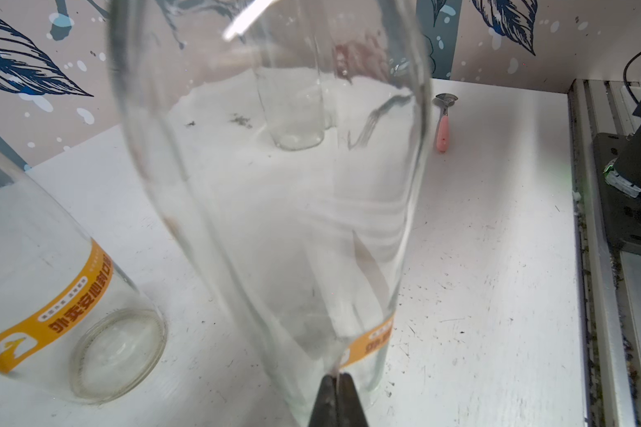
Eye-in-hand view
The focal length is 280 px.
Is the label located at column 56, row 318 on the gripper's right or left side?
left
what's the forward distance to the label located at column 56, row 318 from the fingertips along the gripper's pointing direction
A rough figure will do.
about 5 centimetres
